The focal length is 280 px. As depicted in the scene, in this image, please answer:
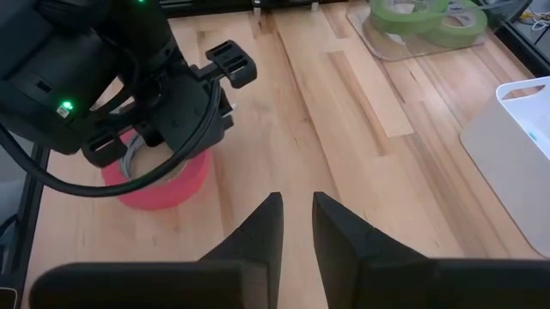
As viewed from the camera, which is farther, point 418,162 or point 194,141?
point 418,162

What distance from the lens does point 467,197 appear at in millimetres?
337

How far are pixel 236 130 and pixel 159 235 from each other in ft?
0.52

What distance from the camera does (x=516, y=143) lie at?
30.1cm

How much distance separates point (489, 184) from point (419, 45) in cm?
25.9

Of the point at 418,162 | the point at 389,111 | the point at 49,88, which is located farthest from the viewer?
the point at 389,111

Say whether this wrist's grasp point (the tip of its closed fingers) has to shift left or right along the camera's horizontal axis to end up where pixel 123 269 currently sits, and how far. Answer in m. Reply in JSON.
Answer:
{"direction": "left", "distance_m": 0.029}

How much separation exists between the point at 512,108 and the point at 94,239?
1.764 feet

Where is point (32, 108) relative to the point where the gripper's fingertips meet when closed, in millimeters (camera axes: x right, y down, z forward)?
(-138, -44, 37)

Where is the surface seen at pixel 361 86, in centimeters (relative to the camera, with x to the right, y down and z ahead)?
(13.4, -10.6, 42.3)

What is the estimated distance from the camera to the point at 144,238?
0.30m

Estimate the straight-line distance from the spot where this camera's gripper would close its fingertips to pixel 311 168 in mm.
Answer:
241

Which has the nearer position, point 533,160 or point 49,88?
point 49,88

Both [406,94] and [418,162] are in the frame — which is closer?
[418,162]

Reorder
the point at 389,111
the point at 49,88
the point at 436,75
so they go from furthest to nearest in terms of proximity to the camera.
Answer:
the point at 436,75 → the point at 389,111 → the point at 49,88

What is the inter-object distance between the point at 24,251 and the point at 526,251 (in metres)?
0.54

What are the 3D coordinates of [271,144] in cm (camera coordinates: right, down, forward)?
(-0.2, -1.4, 36.3)

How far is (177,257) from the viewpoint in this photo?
28.8cm

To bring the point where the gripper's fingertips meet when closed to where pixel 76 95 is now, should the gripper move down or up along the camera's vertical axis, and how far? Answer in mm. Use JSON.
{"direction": "up", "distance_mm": 54}

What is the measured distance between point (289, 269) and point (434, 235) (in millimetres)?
169

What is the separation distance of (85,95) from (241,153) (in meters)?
0.20

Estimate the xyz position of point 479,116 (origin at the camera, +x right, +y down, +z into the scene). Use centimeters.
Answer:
(25.6, -4.9, 34.4)

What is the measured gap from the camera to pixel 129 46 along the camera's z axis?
19.3 cm

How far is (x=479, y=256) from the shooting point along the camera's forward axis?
11.90 inches

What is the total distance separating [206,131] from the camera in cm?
22.7

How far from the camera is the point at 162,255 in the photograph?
0.947ft

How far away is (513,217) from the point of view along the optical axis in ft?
1.07
